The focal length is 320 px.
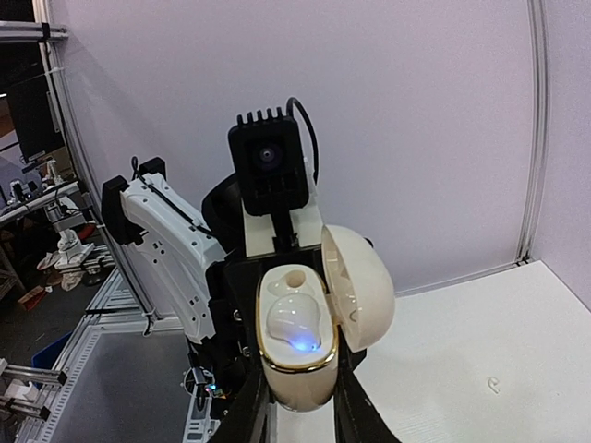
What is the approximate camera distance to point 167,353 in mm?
643

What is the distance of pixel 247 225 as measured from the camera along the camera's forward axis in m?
0.194

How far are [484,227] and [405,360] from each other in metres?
0.397

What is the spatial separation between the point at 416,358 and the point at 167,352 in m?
0.542

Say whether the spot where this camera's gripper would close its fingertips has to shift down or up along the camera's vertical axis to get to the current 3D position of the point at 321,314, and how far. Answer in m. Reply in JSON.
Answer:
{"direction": "up", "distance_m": 0.026}

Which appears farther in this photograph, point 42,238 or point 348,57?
point 42,238

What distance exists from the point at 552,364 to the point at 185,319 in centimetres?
66.7

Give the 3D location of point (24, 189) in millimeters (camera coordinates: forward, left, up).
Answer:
(2851, 3352, 379)

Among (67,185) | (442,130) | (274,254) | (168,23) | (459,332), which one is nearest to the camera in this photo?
(274,254)

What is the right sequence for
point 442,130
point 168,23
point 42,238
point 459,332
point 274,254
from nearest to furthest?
1. point 274,254
2. point 168,23
3. point 459,332
4. point 442,130
5. point 42,238

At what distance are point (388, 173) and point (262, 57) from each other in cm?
33.8

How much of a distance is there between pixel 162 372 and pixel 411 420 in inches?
20.14

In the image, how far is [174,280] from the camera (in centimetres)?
44.3

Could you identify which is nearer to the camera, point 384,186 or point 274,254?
point 274,254

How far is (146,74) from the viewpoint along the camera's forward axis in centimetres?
50.9

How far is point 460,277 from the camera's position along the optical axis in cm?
75.5

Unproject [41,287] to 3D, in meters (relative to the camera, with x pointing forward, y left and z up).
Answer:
(2.527, 2.718, -0.713)

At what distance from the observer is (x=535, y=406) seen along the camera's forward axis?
356 mm

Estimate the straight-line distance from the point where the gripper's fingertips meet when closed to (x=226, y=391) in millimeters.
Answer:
474

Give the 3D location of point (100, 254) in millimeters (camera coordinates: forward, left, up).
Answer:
(1133, 820, -141)

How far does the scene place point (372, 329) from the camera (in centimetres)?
7.4

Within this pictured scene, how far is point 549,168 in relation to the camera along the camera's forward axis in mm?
581

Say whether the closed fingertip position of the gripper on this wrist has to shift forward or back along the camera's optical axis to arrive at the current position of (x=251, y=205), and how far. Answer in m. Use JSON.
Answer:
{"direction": "forward", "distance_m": 0.076}

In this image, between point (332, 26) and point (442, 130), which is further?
point (442, 130)

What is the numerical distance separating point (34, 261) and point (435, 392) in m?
4.178

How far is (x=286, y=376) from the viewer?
0.075 metres

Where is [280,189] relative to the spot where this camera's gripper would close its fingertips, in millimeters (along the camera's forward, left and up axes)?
(72, 10, 69)
